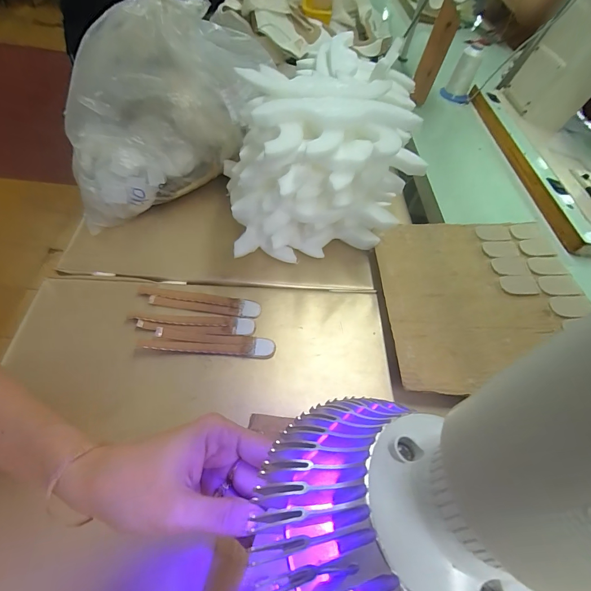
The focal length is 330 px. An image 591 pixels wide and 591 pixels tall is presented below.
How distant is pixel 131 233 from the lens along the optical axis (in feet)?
1.647

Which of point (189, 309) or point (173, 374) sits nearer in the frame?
point (173, 374)

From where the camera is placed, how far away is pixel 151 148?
18.49 inches

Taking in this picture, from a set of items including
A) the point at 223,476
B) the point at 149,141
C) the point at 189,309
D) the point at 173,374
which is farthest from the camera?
the point at 149,141

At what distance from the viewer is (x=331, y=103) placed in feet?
1.319

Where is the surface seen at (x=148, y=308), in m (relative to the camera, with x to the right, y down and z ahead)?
(-0.184, 0.017, 0.420)

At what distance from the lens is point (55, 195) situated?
1.365 m

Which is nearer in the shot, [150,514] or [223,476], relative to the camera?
[150,514]

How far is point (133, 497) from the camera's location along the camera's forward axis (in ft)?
0.609

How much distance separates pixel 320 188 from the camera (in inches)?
17.01

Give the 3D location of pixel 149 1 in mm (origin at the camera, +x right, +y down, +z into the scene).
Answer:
(-167, -336, 383)

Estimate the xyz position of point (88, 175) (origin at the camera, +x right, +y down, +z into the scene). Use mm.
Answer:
(-279, -162, 451)

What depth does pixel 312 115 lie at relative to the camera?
1.308ft

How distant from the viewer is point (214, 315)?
0.423 m

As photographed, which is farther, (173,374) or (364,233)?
(364,233)

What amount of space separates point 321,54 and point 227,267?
0.449 metres

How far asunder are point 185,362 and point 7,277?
1361mm

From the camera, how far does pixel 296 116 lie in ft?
1.307

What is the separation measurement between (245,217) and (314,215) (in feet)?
0.297

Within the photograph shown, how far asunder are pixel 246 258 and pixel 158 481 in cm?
34.4

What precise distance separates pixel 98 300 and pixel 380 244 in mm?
395

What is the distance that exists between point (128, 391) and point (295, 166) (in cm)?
32.0

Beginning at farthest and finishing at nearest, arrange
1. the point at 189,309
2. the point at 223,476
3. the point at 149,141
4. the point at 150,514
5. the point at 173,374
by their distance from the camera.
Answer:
the point at 149,141
the point at 189,309
the point at 173,374
the point at 223,476
the point at 150,514
